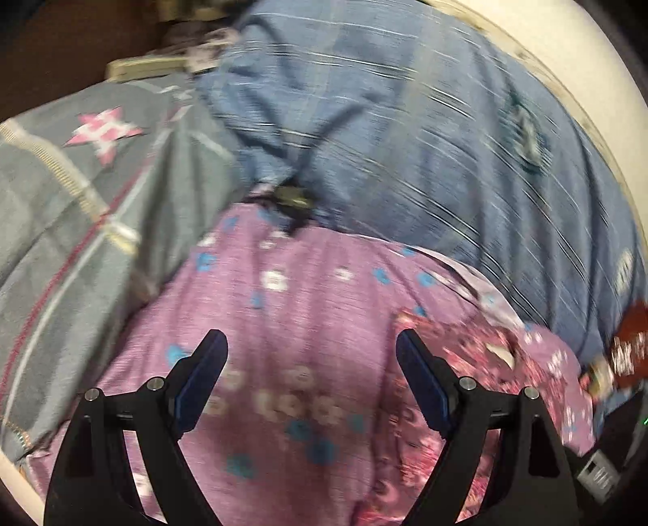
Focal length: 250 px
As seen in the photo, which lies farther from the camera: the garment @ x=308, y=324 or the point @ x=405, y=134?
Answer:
point @ x=405, y=134
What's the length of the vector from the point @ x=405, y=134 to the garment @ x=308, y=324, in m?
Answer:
0.270
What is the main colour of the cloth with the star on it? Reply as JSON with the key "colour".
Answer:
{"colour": "grey"}
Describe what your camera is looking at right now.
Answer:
My two dark gripper fingers are reaching towards a pile of crumpled fabric items. There is a grey piece with a star patch on the left, a blue striped piece at the top right and a flowered one in front, between my fingers. A pale curved edge runs behind the pile on the right.
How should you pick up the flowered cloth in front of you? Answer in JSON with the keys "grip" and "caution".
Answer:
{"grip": "pinch a raised fold of the fabric between both fingers and lift slowly", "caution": "avoid catching the neighbouring cloths, which lie right up against it"}
